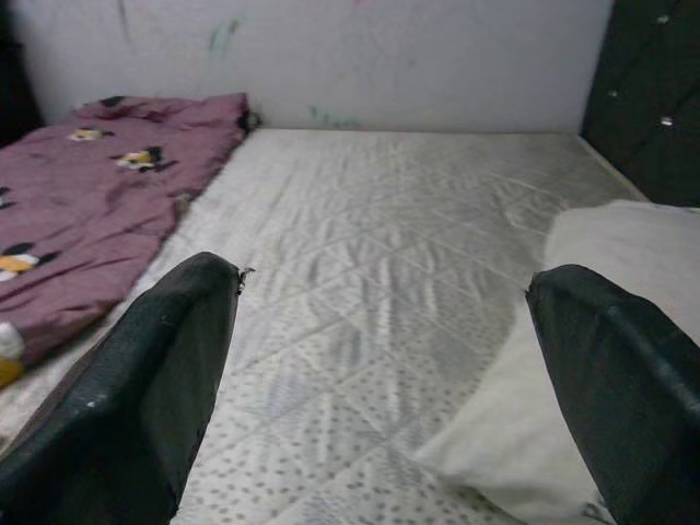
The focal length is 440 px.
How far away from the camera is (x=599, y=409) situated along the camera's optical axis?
0.078m

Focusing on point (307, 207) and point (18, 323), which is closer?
point (18, 323)

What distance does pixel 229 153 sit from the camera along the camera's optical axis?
4.304ft

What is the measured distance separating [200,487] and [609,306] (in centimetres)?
50.6

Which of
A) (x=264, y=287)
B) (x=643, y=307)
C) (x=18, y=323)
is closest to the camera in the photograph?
(x=643, y=307)

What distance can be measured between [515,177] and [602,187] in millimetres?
202

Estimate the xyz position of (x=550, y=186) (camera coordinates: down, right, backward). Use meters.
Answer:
(-0.181, 0.504, -1.102)

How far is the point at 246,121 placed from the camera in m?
1.457

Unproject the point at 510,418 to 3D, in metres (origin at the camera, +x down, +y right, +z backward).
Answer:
(0.148, 0.152, -0.417)

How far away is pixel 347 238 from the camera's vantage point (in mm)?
903

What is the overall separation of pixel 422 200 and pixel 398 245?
0.210 metres

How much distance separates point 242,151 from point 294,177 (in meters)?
0.268

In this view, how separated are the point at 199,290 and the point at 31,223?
1.095 m

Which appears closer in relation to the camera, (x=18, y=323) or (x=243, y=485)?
(x=243, y=485)

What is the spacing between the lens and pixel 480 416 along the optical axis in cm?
43.4

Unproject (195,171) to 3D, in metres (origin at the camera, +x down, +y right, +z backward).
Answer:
(-0.228, -0.391, -1.155)

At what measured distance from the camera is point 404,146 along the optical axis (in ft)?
4.440

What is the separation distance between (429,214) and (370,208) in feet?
0.436

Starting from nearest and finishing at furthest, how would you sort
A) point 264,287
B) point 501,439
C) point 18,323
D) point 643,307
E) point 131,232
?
point 643,307, point 501,439, point 18,323, point 264,287, point 131,232

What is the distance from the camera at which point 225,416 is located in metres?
0.552

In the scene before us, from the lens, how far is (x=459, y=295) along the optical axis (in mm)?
746

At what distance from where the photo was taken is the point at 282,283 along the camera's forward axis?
77.8 cm

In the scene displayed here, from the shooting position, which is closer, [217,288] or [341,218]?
[217,288]
